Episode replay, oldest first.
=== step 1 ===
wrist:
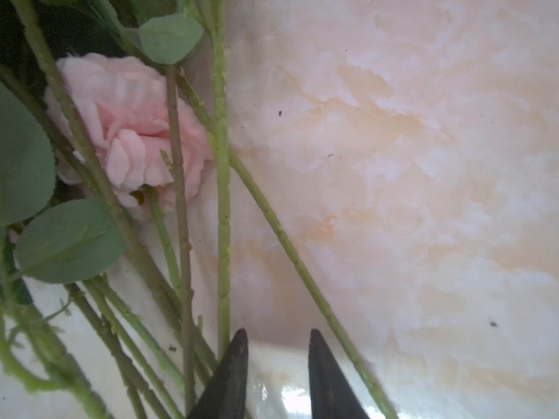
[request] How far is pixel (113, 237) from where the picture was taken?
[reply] About 10.2 centimeters
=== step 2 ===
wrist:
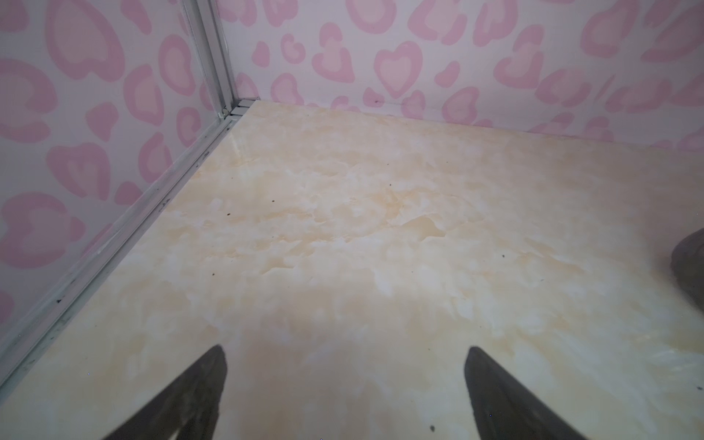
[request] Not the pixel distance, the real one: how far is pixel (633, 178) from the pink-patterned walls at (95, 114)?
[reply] About 63.9 centimeters
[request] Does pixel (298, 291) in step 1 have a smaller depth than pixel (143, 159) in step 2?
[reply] Yes
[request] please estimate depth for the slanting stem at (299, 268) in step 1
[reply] About 11.8 centimeters
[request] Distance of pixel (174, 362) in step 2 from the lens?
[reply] About 16.4 centimeters
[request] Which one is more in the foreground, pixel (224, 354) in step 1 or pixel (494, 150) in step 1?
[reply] Pixel (224, 354) in step 1
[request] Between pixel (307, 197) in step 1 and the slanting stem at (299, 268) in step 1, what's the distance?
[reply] About 3.4 centimeters
